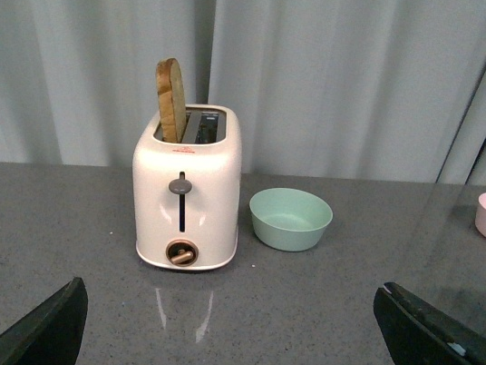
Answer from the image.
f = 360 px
sideways alignment to the toaster near (x=187, y=182) (inches; use signs: + is right): -0.7
remaining stroke from the jaw tips to the toaster near (x=187, y=182) (inches): 10.6
